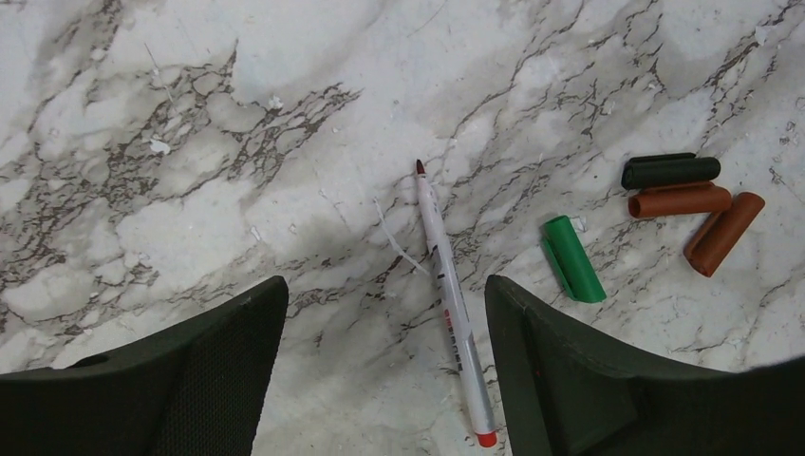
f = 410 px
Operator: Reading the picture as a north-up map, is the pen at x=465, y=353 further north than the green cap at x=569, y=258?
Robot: no
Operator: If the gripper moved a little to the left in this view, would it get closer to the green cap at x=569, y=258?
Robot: no
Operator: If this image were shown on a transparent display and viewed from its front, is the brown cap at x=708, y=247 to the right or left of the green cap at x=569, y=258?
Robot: right
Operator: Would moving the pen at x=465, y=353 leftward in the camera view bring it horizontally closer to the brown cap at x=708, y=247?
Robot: no
